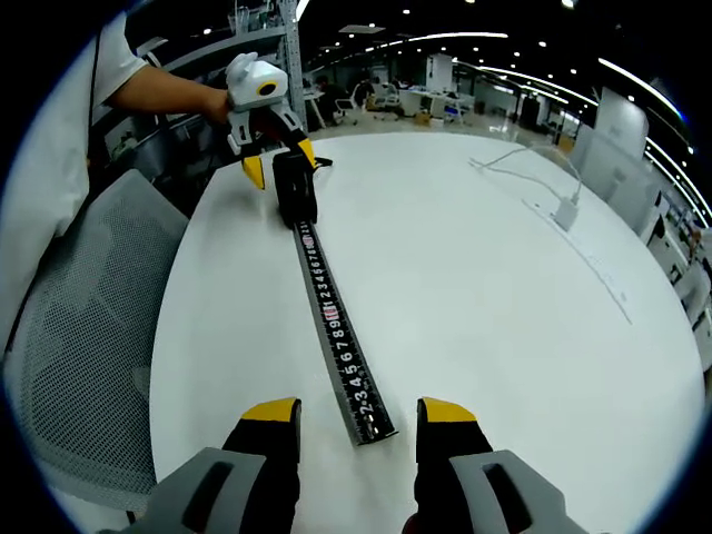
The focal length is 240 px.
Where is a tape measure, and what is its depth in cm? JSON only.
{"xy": [362, 406], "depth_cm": 13.7}
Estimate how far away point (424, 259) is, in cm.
22.4
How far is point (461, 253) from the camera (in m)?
0.229
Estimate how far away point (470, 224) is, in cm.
26.0
